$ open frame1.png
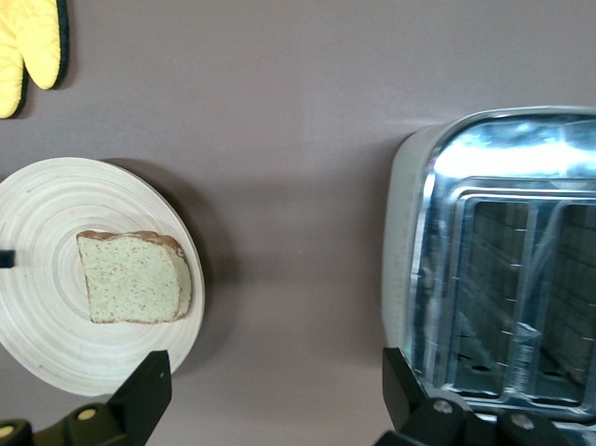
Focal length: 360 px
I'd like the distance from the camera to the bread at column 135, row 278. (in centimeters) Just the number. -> 42
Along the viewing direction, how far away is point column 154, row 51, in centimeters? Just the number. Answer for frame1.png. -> 41
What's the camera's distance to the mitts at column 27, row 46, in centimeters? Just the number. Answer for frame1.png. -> 42
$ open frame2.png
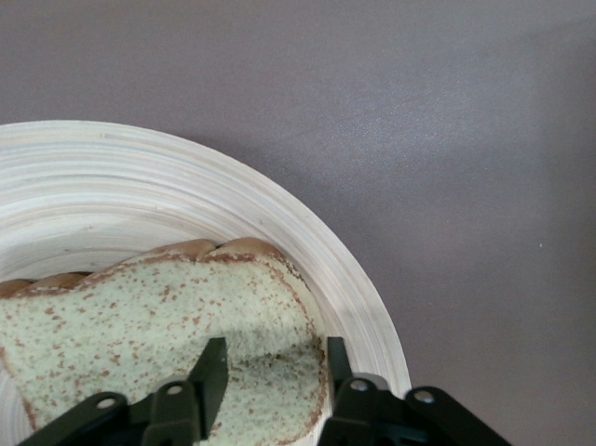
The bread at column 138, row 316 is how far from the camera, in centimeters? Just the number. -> 15
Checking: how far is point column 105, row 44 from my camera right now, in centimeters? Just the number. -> 19
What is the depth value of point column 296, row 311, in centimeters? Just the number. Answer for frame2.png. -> 15
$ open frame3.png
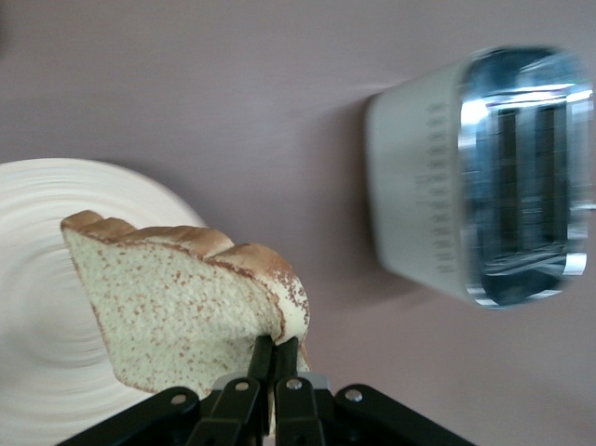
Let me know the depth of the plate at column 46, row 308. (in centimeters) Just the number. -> 37
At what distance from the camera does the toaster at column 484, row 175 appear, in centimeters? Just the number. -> 32
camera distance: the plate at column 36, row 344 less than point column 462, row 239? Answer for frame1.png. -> no
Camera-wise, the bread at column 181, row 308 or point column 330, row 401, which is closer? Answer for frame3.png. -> point column 330, row 401
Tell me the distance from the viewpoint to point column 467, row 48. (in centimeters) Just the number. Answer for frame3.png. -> 51
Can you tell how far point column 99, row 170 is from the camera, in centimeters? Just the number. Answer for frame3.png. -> 34
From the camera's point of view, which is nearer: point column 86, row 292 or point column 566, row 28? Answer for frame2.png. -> point column 86, row 292
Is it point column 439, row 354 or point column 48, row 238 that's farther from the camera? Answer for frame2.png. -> point column 439, row 354
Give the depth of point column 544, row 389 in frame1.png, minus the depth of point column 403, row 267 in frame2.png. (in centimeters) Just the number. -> 4
